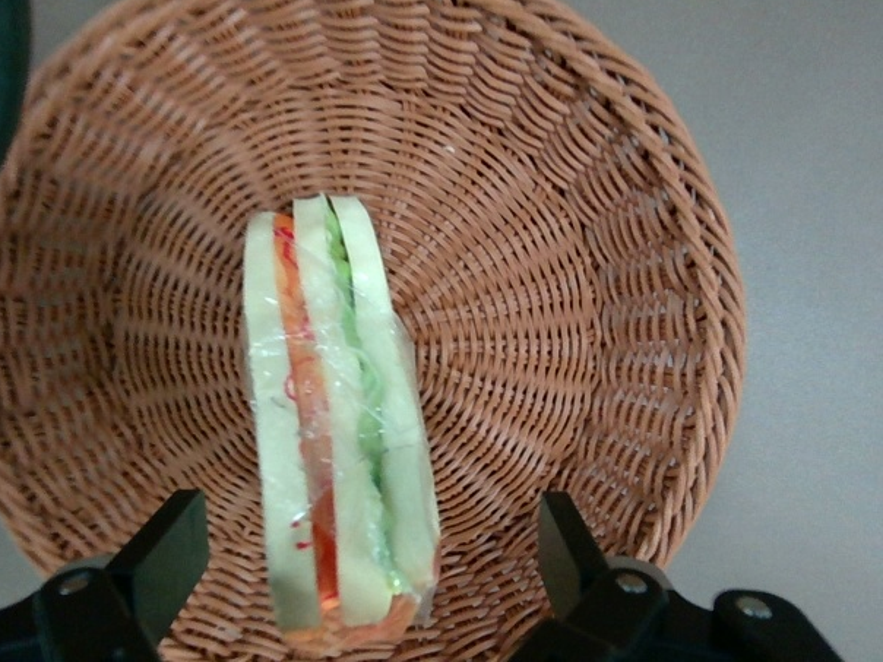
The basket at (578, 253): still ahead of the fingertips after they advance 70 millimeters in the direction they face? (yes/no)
Yes

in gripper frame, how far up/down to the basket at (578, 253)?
The TCP, moving up or down in the tool frame to center on the basket at (578, 253), needs to go 6.6 centimeters up.

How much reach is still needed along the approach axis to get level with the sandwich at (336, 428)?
The axial distance from the jaws to the sandwich at (336, 428) is 0.7 centimeters.

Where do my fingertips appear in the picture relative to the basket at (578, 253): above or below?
The fingertips appear below the basket at (578, 253) in the picture.

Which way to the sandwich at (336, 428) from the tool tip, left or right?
The sandwich at (336, 428) lies to the gripper's left.

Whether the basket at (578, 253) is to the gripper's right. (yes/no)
Yes

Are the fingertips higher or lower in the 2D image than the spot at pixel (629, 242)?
In the 2D image, the fingertips appear lower than the spot at pixel (629, 242).

